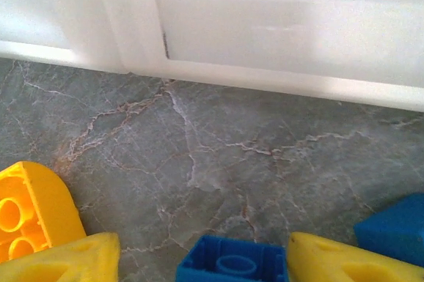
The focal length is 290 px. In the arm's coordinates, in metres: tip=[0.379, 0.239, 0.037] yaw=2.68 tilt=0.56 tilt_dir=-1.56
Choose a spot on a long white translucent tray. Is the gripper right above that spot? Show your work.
Long white translucent tray: pixel (281, 35)
Going straight down, the gripper lands at: (204, 246)
Offset right in the image: about 0.025 m
Offset up in the image: about 0.058 m
Image right, in the arm's axes = (cos(yaw), sin(yaw)) = (cos(2.68), sin(2.68)) = (-0.895, 0.445)
Image up, in the arm's axes = (-sin(yaw), cos(yaw)) = (-0.445, -0.895)
Move = offset right * image right + offset up * image up = 0.025 * (-0.895, 0.445) + 0.058 * (-0.445, -0.895) = (-0.048, -0.041) m
Target = tip + move = (0.379, 0.239) + (-0.048, -0.041) = (0.331, 0.198) m
Distance to move = sqrt((-0.048)^2 + (-0.041)^2) = 0.063 m
Lined up (within 0.02 m)? 0.063 >= 0.02, so no
